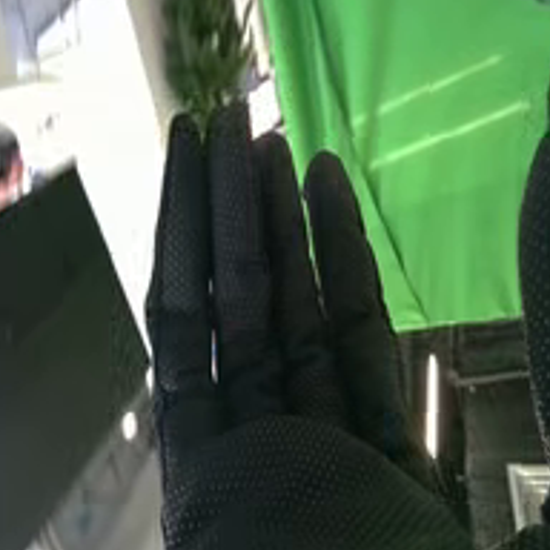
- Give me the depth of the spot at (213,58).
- Around 2.62 m
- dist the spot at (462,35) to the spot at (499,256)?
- Around 0.52 m
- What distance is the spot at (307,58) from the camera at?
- Around 1.40 m
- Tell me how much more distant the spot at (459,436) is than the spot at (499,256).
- Around 0.94 m
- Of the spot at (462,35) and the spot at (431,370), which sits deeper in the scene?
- The spot at (431,370)
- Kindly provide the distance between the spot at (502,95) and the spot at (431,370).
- Around 1.43 m
